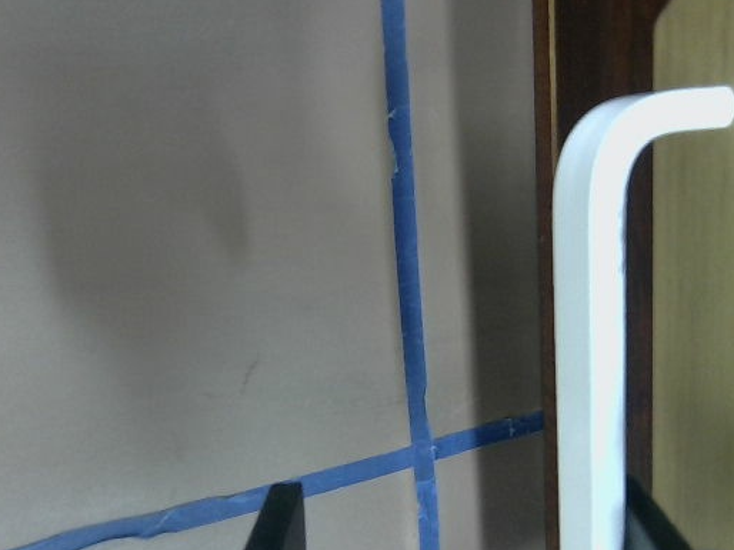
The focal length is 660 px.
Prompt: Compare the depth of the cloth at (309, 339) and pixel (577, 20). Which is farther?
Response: no cloth in this image

